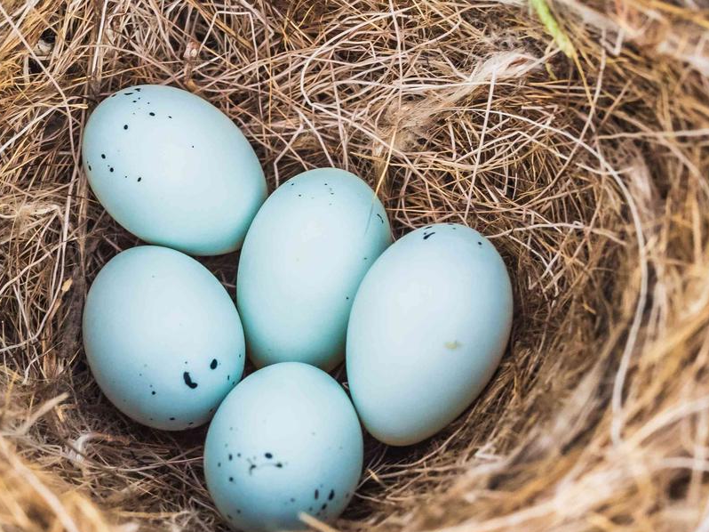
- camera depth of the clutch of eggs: 9.4 centimeters.
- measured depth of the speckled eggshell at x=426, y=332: 8.6 centimeters.
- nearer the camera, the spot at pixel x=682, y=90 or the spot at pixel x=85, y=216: The spot at pixel x=682, y=90.
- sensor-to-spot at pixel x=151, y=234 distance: 9.8 centimeters.
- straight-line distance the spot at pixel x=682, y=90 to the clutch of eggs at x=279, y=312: 3.8 centimeters.
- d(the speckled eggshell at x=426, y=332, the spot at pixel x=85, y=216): 3.7 centimeters.
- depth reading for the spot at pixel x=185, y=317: 9.1 centimeters.
